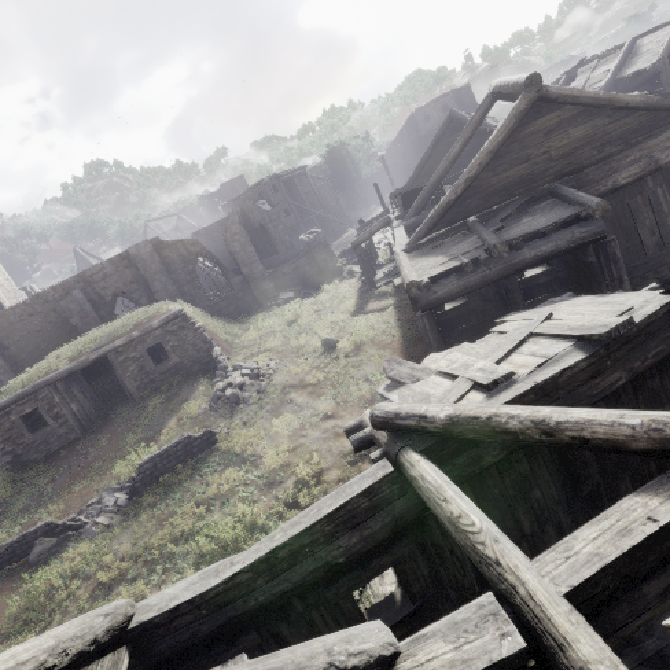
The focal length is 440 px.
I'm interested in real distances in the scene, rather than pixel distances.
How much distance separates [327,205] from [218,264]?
105 feet

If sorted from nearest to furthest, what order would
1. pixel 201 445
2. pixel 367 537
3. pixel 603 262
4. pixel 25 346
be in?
pixel 367 537
pixel 603 262
pixel 201 445
pixel 25 346

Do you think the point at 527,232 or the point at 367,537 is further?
the point at 527,232

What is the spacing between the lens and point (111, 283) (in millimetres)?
25023

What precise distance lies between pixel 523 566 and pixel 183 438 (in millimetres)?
12144

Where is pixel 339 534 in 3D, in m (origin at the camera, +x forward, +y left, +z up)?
(5.85, -0.05, -2.65)

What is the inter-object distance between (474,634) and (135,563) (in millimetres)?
10615

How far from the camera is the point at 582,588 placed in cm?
361

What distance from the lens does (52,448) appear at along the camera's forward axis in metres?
17.5

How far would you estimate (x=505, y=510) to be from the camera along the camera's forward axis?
21.7 ft

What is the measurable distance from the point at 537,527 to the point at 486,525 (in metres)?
3.18

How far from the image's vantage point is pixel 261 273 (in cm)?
2798

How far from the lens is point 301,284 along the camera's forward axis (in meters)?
29.4

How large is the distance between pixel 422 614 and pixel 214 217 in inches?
2578

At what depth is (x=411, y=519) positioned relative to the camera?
5.97m

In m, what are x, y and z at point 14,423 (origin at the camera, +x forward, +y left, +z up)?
(17.06, 12.91, -3.55)

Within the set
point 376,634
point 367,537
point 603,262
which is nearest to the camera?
point 376,634

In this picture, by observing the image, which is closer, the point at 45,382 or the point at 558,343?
the point at 558,343

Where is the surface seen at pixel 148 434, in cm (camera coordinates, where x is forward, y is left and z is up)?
(1628, 707, -375)

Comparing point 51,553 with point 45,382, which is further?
point 45,382

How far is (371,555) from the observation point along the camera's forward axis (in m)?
6.09

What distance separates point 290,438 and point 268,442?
28.7 inches

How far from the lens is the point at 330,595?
599 cm
